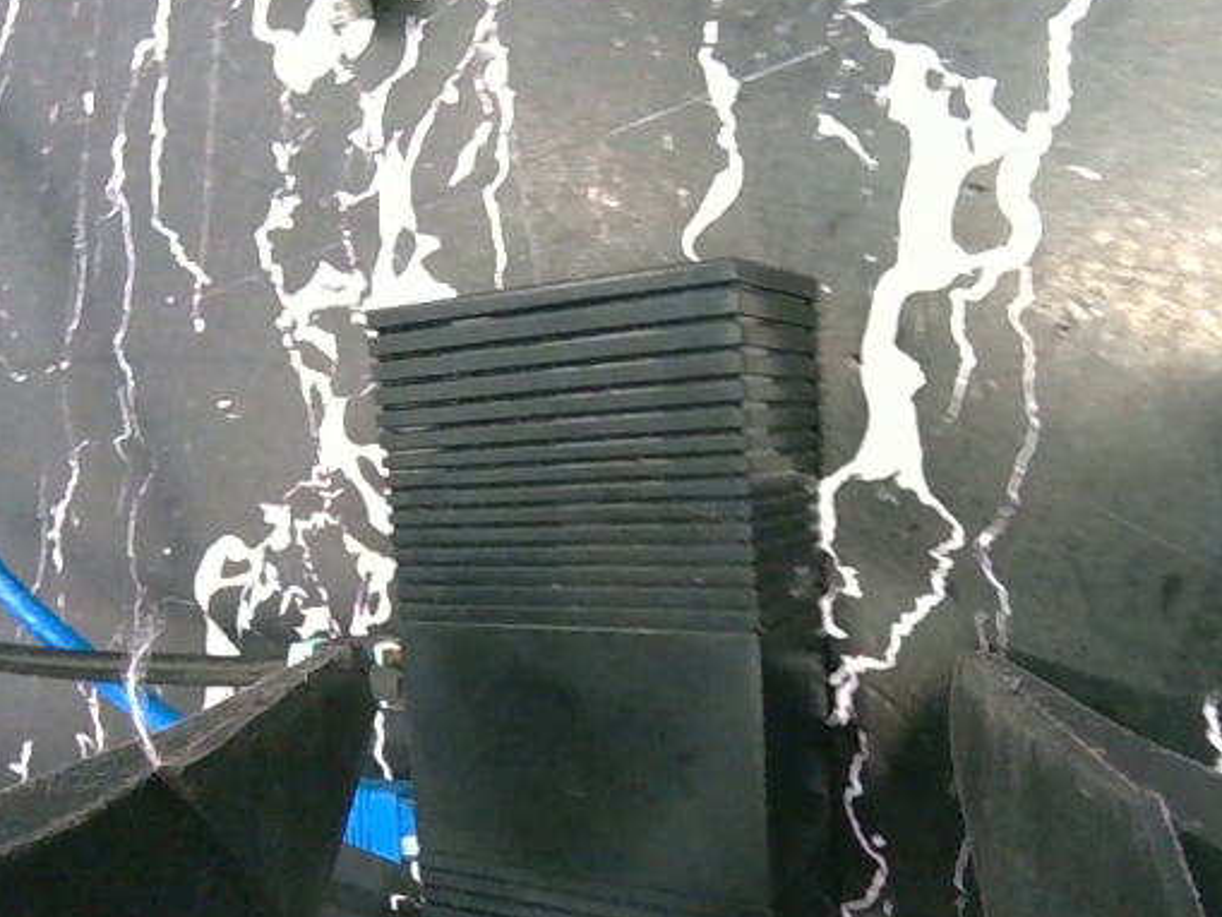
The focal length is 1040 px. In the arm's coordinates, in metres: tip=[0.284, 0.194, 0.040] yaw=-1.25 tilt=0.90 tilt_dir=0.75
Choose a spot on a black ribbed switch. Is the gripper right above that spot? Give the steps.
Black ribbed switch: pixel (596, 402)
Spot straight below the gripper: (652, 673)
Error right in the picture: about -0.006 m
Error up in the picture: about 0.039 m
Picture right, in the arm's axes = (cos(yaw), sin(yaw)) = (cos(-1.25), sin(-1.25)) = (0.315, -0.949)
Picture up, in the arm's axes = (-sin(yaw), cos(yaw)) = (0.949, 0.315)
Move = error right * picture right + error up * picture up = -0.006 * (0.315, -0.949) + 0.039 * (0.949, 0.315) = (0.035, 0.018) m
Target = tip + move = (0.284, 0.194) + (0.035, 0.018) = (0.319, 0.212) m
Distance to move = sqrt(0.035^2 + 0.018^2) = 0.039 m
Lined up (within 0.02 m)? 0.039 >= 0.02, so no
